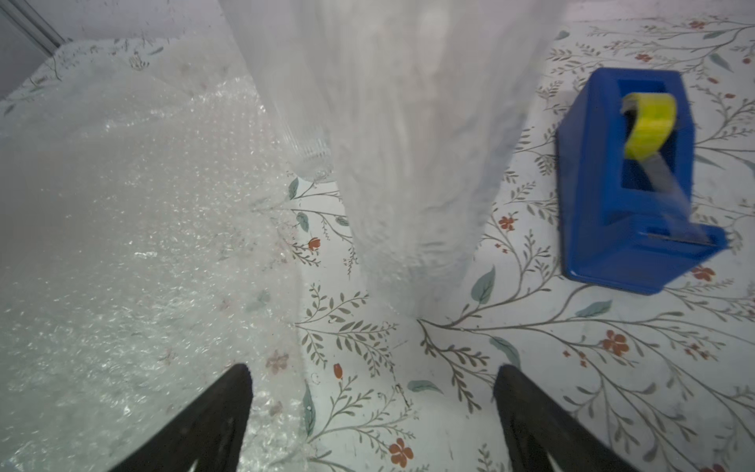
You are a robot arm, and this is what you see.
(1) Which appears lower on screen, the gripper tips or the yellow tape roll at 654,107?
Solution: the gripper tips
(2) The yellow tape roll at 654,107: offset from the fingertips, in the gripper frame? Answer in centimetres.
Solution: 18.1 centimetres to the right, then 7.9 centimetres up, then 12.6 centimetres forward
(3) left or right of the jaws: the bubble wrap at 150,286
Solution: left
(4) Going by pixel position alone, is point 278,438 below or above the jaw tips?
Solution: below
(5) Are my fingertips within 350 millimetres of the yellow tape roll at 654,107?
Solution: yes
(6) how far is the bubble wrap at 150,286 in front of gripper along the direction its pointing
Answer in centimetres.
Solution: 13.3 centimetres
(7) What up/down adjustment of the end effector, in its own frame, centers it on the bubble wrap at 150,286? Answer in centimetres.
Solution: 6.3 centimetres down
